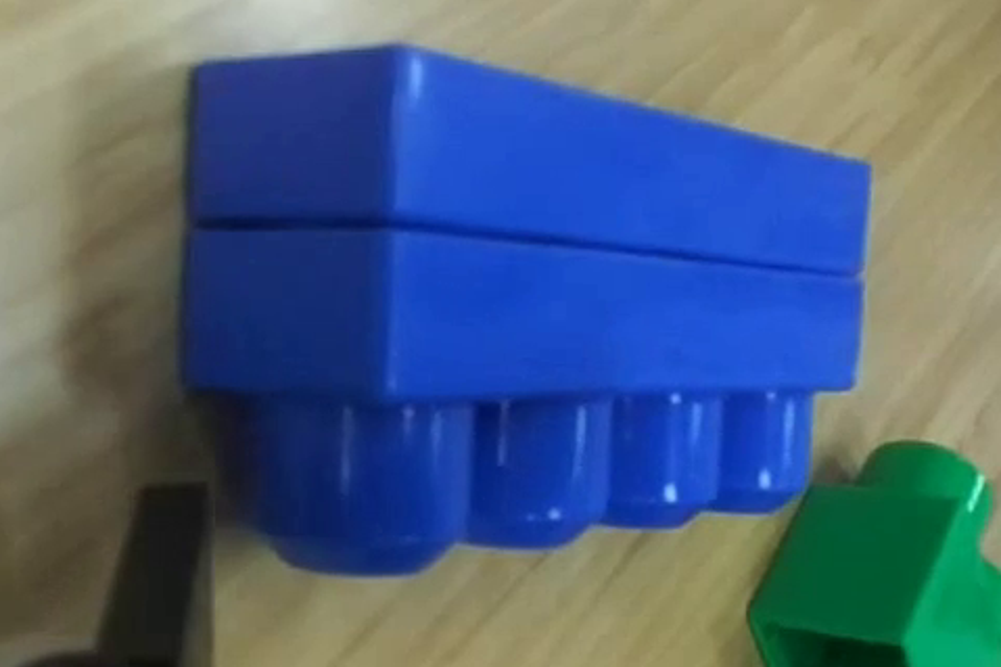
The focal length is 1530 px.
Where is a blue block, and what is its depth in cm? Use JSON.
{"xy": [408, 136], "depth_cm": 16.9}
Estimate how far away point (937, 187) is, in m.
0.384
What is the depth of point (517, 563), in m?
0.249
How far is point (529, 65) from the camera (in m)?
0.240
